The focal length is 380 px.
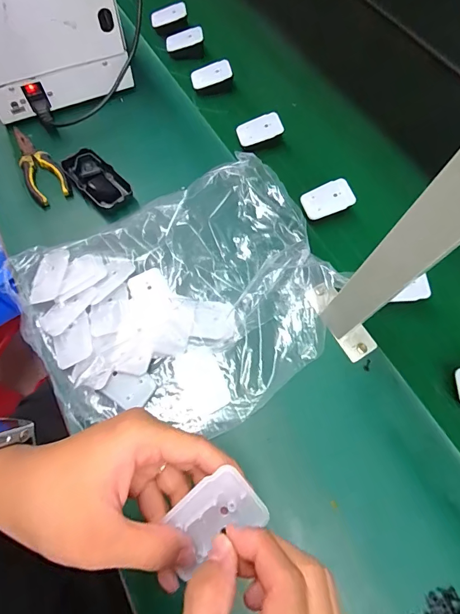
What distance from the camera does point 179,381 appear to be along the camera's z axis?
0.454 m

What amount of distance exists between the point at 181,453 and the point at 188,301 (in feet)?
0.719

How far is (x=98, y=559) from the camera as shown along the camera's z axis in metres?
0.239

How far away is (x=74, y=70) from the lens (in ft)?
1.664

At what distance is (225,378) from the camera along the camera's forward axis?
45.6 centimetres

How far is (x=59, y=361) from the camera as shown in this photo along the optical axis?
1.452ft

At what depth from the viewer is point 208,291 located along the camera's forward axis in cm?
47.5

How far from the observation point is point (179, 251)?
1.609 feet

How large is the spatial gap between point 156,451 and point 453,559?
0.338 m

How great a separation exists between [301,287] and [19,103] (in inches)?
19.29

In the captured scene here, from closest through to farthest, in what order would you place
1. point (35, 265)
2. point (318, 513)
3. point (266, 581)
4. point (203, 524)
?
point (266, 581)
point (203, 524)
point (318, 513)
point (35, 265)

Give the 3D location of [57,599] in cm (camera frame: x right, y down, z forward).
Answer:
(-15.4, 25.1, 39.8)

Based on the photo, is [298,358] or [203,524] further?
[298,358]

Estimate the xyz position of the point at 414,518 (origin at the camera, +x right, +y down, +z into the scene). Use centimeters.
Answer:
(18.1, 19.9, 42.1)

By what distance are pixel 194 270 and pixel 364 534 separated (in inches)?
12.86

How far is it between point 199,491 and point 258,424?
181 mm

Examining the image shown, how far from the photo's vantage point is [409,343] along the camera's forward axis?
0.488 m

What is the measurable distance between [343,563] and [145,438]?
269 millimetres

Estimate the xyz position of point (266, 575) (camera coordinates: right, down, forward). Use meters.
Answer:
(0.018, 0.126, 0.215)

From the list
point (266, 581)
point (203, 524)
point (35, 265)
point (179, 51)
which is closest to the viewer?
point (266, 581)

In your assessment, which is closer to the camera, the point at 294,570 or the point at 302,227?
the point at 294,570

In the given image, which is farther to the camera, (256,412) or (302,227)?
(302,227)

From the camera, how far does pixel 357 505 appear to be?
0.420 m
